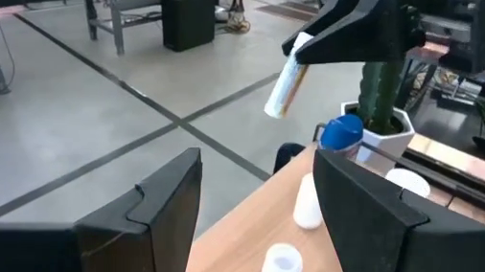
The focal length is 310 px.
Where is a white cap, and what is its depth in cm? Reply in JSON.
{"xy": [277, 255], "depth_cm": 26.7}
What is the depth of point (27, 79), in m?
2.603
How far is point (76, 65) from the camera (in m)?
2.871
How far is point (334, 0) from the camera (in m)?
0.281
